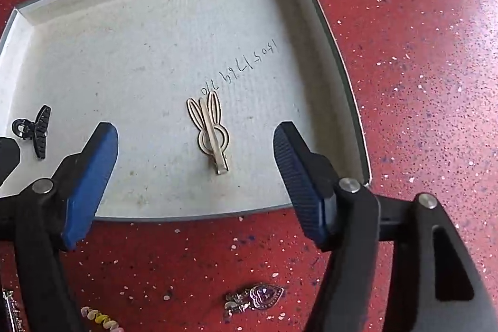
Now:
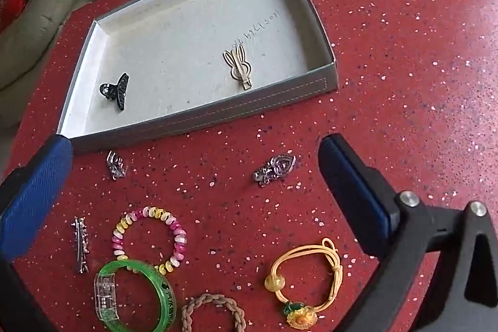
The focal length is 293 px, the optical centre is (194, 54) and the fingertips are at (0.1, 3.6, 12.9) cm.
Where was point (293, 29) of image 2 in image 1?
[297, 80]
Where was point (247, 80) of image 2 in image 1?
[221, 159]
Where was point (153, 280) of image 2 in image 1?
out of view
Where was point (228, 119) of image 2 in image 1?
[190, 216]
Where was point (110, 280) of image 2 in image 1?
out of view
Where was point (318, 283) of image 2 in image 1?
out of view
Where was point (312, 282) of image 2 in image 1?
out of view
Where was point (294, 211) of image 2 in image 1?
out of view
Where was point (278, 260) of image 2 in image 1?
out of view
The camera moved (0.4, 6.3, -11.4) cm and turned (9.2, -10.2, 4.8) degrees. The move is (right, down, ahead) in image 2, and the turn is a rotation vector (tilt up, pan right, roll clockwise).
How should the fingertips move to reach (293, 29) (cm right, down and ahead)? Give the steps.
Same point in image 1: (297, 80)
Lens distortion: small
Corrected for the turn = (297, 80) rotated by (-9.2, 10.2, -4.8) degrees = (368, 121)
Parallax in y = 121 - 29 = 92 px
Pixels from centre = 121 - 54 = 67 px
Depth = (focal length × move down - pixels from centre × move ahead) / parallax = (293 × 6.3 - 67 × (-11.4)) / 92 = (1845.9 - (-763.8)) / 92 = 2609.7 / 92 = 28.4 cm
Right of the camera ≈ 10.0 cm
Down from the camera ≈ -2.5 cm
Offset = (right, down, depth) - fingertips = (10.0, -2.5, 28.4) - (0.1, 3.6, 12.9) = (9.9, -6.1, 15.5) cm
Is that point where the fingertips would close? no
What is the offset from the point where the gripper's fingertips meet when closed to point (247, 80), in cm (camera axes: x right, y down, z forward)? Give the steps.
Same point in image 1: (221, 159)
Lens distortion: small
Corrected for the turn = (221, 159) rotated by (-9.2, 10.2, -4.8) degrees = (291, 216)
Parallax in y = 216 - 80 = 136 px
Pixels from centre = 216 - 54 = 162 px
Depth = (focal length × move down - pixels from centre × move ahead) / parallax = (293 × 6.3 - 162 × (-11.4)) / 136 = (1845.9 - (-1846.8)) / 136 = 3692.7 / 136 = 27.2 cm
Right of the camera = (x - centre x) × depth / focal length = (247 - 194) × 27.2 / 293 = 4.9 cm
Down from the camera = (y - centre y) × depth / focal length = (80 - 54) × 27.2 / 293 = 2.4 cm
Offset = (right, down, depth) - fingertips = (4.9, 2.4, 27.2) - (0.1, 3.6, 12.9) = (4.8, -1.2, 14.3) cm
Is that point where the fingertips would close? no
